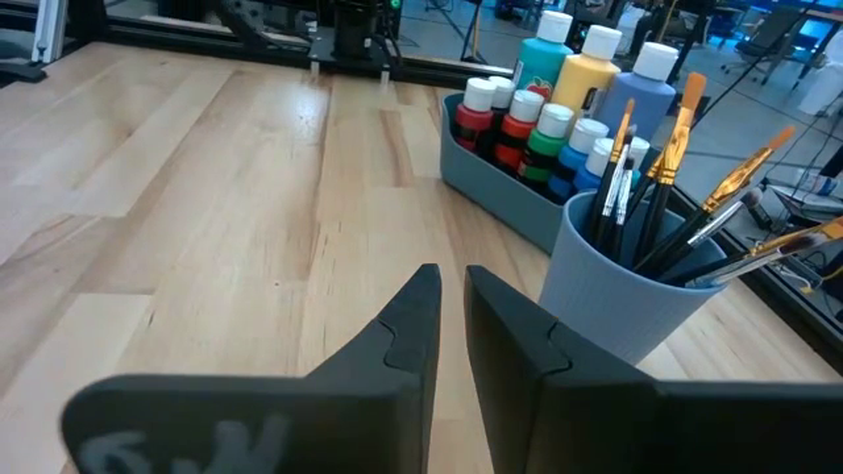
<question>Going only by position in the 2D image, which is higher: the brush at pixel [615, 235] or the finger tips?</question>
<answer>The brush at pixel [615, 235].</answer>
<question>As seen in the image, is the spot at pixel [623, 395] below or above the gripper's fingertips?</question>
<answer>Below.</answer>
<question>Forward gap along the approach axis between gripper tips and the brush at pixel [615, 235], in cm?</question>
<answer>11.9</answer>
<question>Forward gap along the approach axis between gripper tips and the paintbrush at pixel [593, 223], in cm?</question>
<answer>12.8</answer>
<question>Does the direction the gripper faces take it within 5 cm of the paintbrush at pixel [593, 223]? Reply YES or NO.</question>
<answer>NO.</answer>
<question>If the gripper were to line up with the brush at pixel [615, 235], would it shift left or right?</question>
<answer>right</answer>
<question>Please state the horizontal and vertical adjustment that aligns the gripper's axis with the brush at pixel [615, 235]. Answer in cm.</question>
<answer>9.6 right and 2.3 down</answer>
